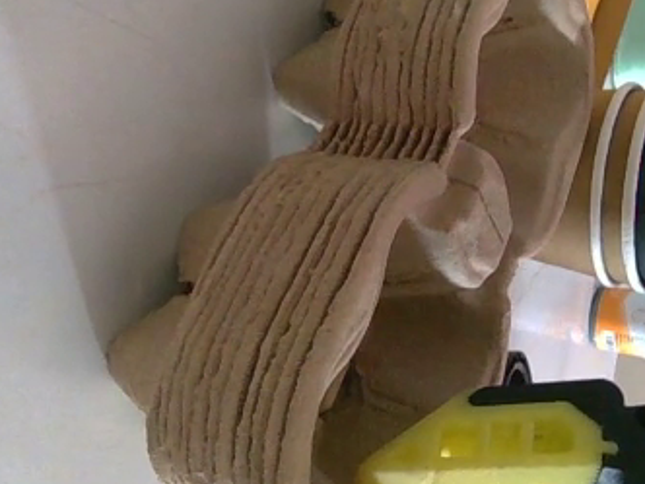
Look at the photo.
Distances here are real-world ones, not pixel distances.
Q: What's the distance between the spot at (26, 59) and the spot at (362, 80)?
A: 3.3 in.
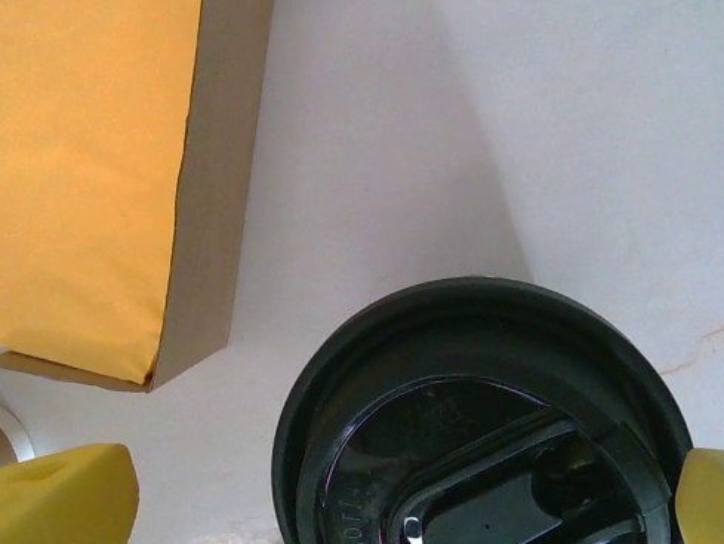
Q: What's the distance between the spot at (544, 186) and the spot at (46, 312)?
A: 7.3 in.
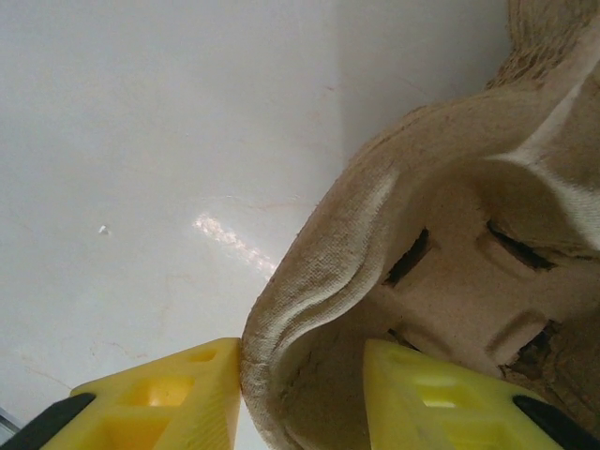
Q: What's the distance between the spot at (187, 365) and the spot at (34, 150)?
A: 6.5 in.
